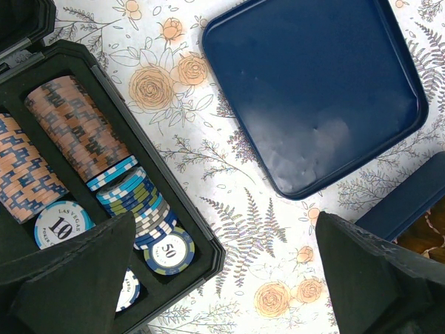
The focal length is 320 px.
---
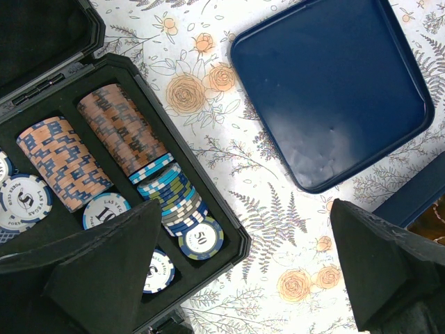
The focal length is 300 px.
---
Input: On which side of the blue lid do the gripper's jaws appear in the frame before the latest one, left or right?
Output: left
